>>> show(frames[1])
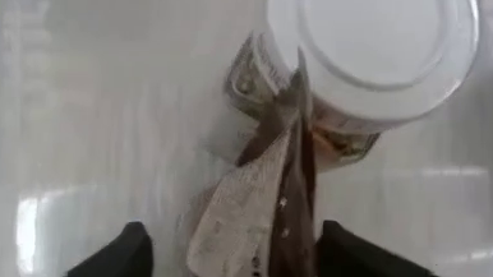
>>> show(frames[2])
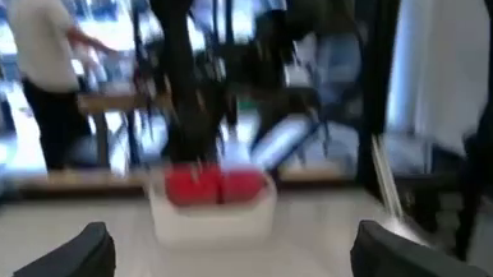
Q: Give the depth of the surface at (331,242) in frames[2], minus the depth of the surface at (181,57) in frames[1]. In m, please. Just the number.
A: 0.453
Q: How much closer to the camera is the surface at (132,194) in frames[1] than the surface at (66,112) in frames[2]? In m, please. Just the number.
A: 1.883
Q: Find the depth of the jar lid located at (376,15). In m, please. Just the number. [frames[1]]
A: 0.087
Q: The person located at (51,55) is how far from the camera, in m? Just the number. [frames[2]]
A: 1.987
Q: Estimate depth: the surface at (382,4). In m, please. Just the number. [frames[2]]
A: 0.771
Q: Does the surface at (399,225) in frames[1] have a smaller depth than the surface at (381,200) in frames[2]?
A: Yes.
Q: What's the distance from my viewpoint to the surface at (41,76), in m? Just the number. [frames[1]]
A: 0.177
